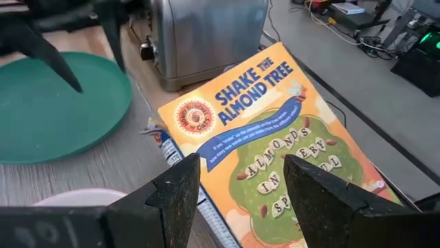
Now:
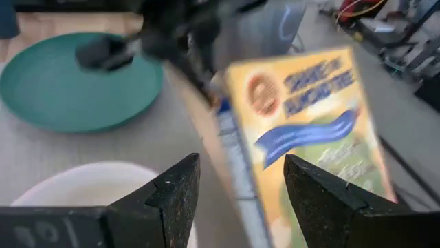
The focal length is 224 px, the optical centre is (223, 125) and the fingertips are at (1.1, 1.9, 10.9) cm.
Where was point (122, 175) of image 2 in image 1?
[97, 199]
